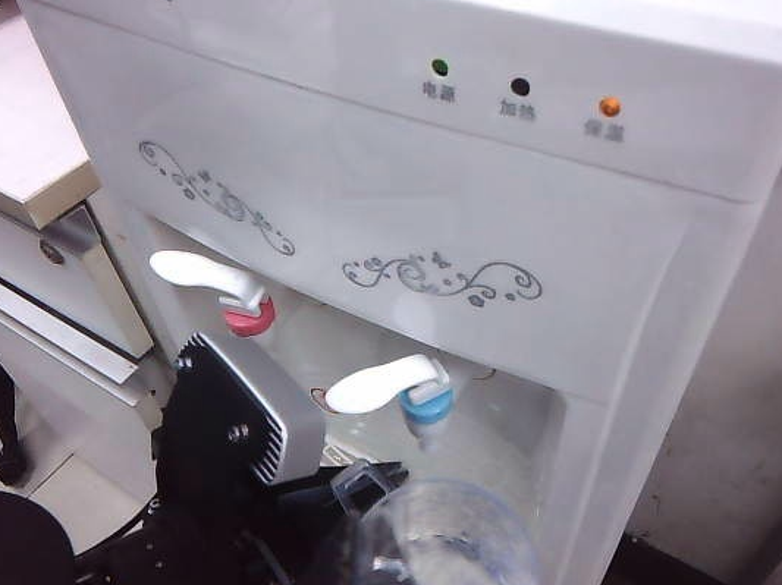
The remaining forward travel before the fingers are even with the white vertical switch at <376, 383> is 15 cm.
The red-collared tap at <244, 315> appears at a camera distance of 33 cm.
Horizontally, the red-collared tap at <244, 315> is offset from the gripper to the left.
